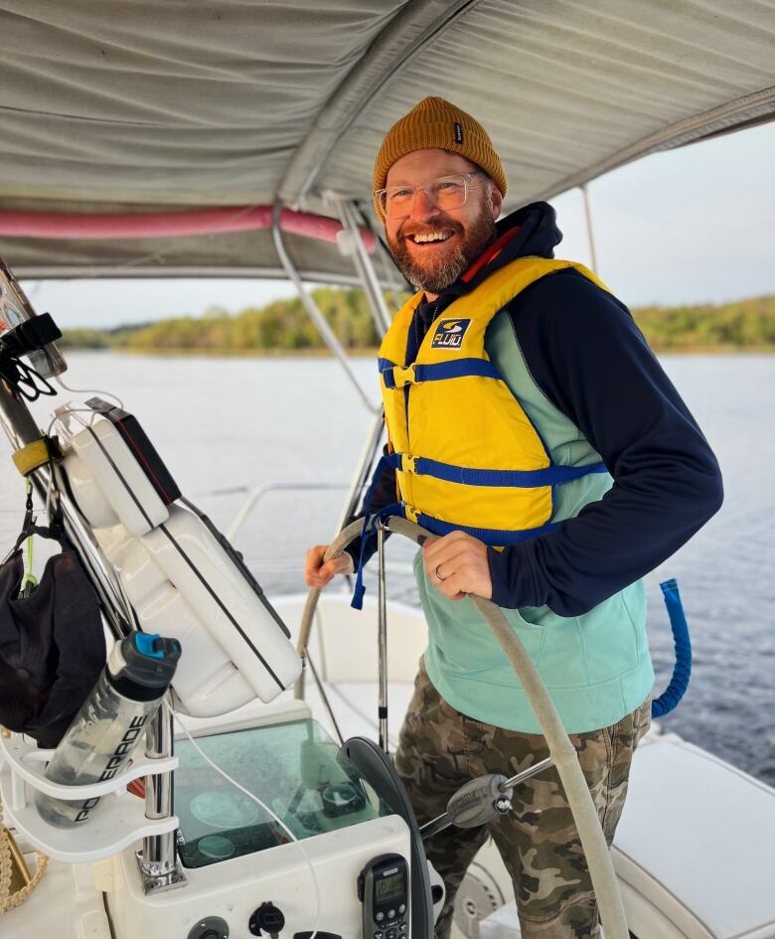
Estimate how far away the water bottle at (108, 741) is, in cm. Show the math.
Opposite edges: (159, 635), (51, 824)
True size ~ 23.9 cm
Size in the image = sqrt((159 - 51)**2 + (824 - 635)**2) = 218 px
Focal length ~ 840 px
Distance from the camera = focal length * true size / size in the image = 840 * 23.9 / 218 = 92.1 cm
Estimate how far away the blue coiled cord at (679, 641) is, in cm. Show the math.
Opposite edges: (673, 579), (663, 717)
True size ~ 23.9 cm
Size in the image = sqrt((673 - 663)**2 + (717 - 579)**2) = 138 px
Distance from the camera = focal length * true size / size in the image = 840 * 23.9 / 138 = 145.5 cm
